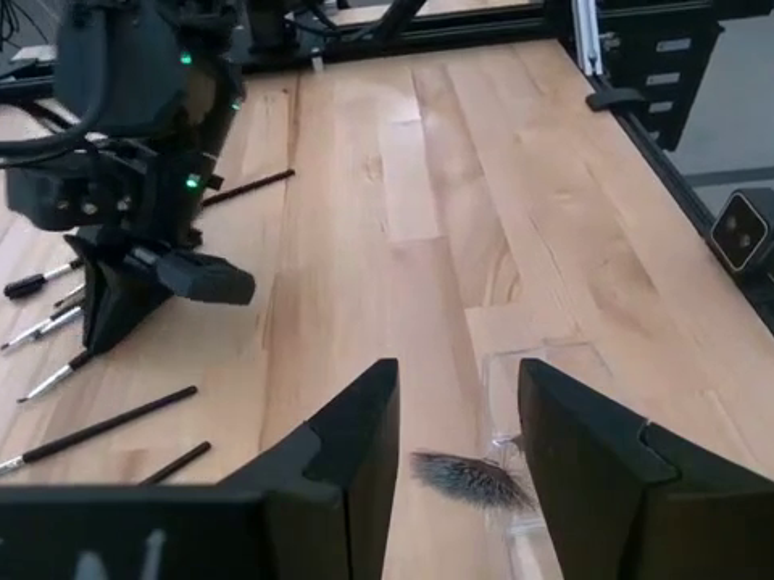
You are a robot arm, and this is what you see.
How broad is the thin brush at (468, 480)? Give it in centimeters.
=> About 2.3 centimeters
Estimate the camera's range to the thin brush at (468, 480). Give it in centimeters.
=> About 29.2 centimeters
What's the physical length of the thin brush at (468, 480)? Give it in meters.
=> About 0.061 meters
